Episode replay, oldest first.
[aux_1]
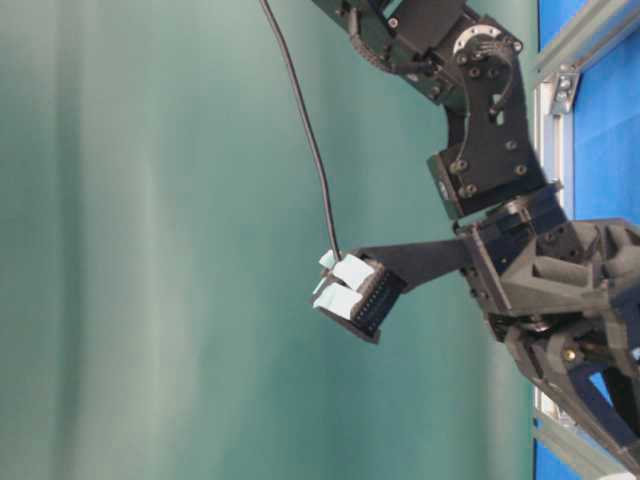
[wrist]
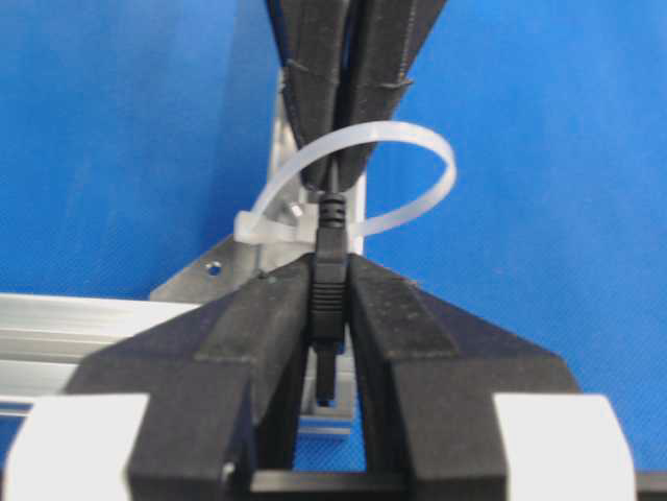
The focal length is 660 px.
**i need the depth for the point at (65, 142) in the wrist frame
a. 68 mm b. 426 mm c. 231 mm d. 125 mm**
c

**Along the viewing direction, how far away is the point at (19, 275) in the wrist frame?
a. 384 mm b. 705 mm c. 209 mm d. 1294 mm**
c

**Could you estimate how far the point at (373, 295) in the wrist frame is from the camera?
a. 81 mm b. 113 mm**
b

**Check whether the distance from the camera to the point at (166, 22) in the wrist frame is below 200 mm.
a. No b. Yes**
a

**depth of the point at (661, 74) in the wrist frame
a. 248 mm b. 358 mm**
a

